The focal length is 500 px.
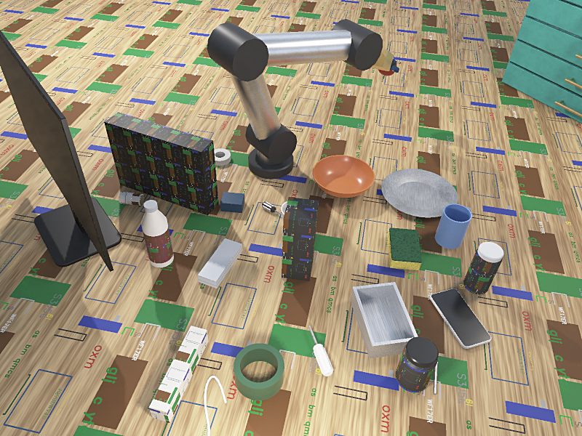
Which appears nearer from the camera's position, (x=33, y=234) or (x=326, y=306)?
(x=326, y=306)

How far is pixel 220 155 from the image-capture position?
1.587 meters

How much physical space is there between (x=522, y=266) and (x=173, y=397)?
914mm

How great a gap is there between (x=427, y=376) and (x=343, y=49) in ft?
2.839

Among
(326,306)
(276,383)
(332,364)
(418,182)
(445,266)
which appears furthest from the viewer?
(418,182)

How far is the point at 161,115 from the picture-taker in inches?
69.07

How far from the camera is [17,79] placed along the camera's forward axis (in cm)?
107.7

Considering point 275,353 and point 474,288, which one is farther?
point 474,288

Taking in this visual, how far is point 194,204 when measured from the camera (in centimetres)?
137.9

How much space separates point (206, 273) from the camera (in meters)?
1.198

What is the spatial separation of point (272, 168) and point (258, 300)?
18.48 inches

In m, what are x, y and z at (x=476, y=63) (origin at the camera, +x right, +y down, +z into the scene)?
(0.795, -0.663, 2.142)

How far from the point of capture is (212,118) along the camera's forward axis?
1752 mm

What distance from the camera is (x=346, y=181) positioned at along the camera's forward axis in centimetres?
151.2

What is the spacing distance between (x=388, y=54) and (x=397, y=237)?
0.574 metres

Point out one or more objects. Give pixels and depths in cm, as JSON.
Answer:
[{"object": "mug", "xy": [451, 229], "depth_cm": 127.9}, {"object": "jar", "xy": [483, 267], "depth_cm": 114.7}, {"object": "box", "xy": [232, 202], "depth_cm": 138.1}, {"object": "plate", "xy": [418, 192], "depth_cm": 148.3}]

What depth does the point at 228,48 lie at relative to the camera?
46.60 inches

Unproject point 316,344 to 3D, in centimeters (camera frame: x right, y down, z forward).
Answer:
(5.4, 27.3, 108.0)
